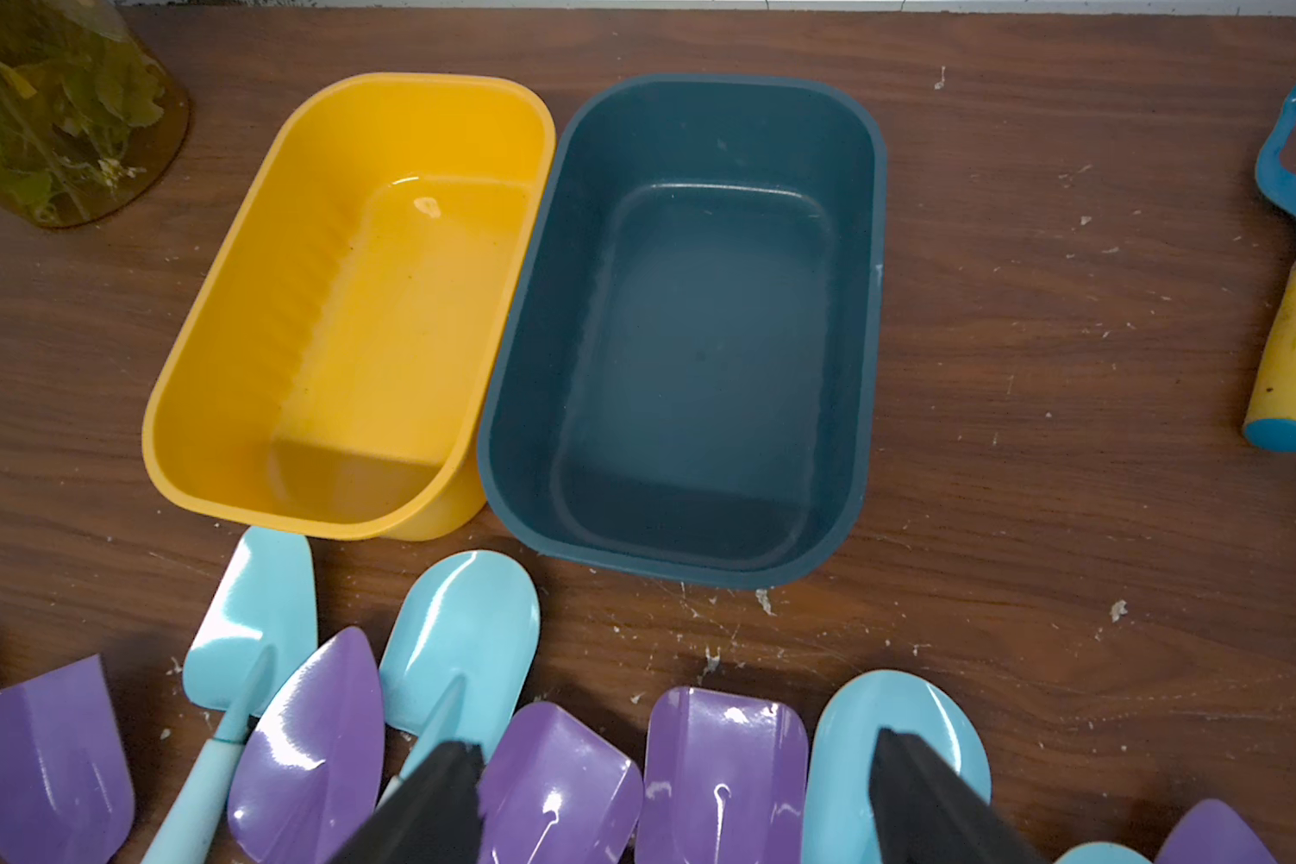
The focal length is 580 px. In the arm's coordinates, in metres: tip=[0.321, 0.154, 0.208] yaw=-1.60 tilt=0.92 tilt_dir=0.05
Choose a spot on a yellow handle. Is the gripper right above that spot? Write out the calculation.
Yellow handle: at (1295, 369)
Going straight down, the gripper lands at: (705, 757)
Error right in the image ≈ 0.288 m
Error up in the image ≈ 0.157 m
Image right, in the arm's axes = (cos(yaw), sin(yaw)) = (cos(-1.60), sin(-1.60)) = (-0.029, -1.000)
Image up, in the arm's axes = (-sin(yaw), cos(yaw)) = (1.000, -0.029)
Move = error right × image right + error up × image up = 0.288 × (-0.029, -1.000) + 0.157 × (1.000, -0.029) = (0.149, -0.293) m
New position = tip + move = (0.321, 0.154) + (0.149, -0.293) = (0.470, -0.139) m
Length of the move = √(0.149² + (-0.293)²) = 0.329 m
Lined up (within 0.02 m)? 0.329 ≥ 0.02, so no
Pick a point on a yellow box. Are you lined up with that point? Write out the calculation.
Yellow box: at (312, 416)
Going straight down, the gripper lands at: (705, 757)
Error right in the image ≈ -0.229 m
Error up in the image ≈ 0.167 m
Image right, in the arm's axes = (cos(yaw), sin(yaw)) = (cos(-1.60), sin(-1.60)) = (-0.029, -1.000)
Image up, in the arm's axes = (-sin(yaw), cos(yaw)) = (1.000, -0.029)
Move = error right × image right + error up × image up = -0.229 × (-0.029, -1.000) + 0.167 × (1.000, -0.029) = (0.174, 0.224) m
New position = tip + move = (0.321, 0.154) + (0.174, 0.224) = (0.495, 0.378) m
Length of the move = √(0.174² + 0.224²) = 0.284 m
Lined up (within 0.02 m)? 0.284 ≥ 0.02, so no
